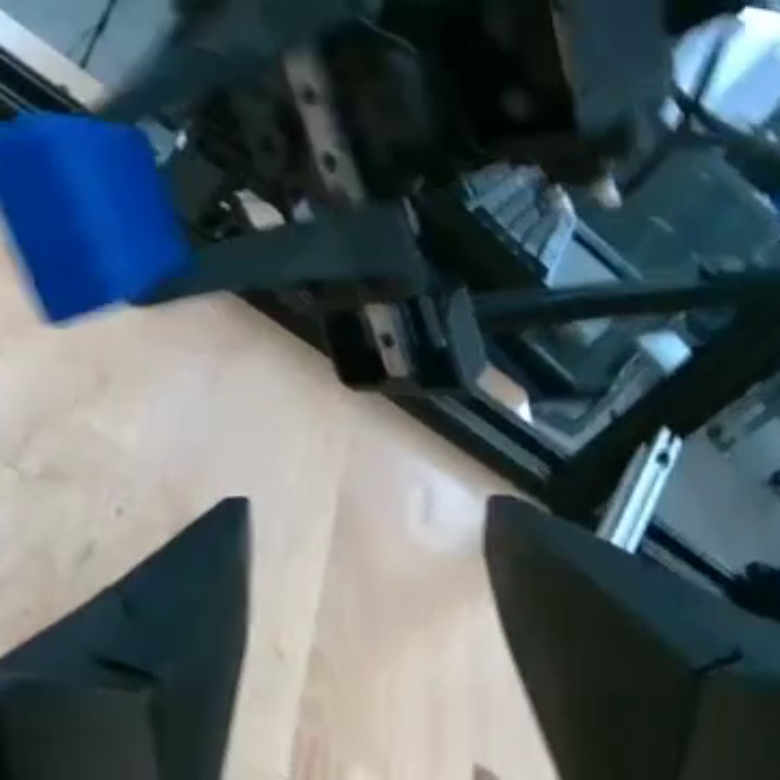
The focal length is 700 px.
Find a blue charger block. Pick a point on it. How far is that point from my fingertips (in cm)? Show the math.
Where the fingertips would meet: pixel (365, 520), depth ≈ 11.0 cm
Blue charger block: pixel (74, 183), depth ≈ 11.7 cm
Ahead = object depth - fingertip depth = 11.7 - 11.0 = 0.7 cm
Right of the fingertips ≈ -4.8 cm
Down from the fingertips ≈ -5.5 cm
Straight-line distance = √(ahead² + right² + down²) = √(0.7² + (-4.8)² + (-5.5)²) = 7.3 cm
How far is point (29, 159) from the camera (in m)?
0.11
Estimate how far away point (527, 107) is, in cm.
18.3
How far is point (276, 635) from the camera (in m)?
0.31
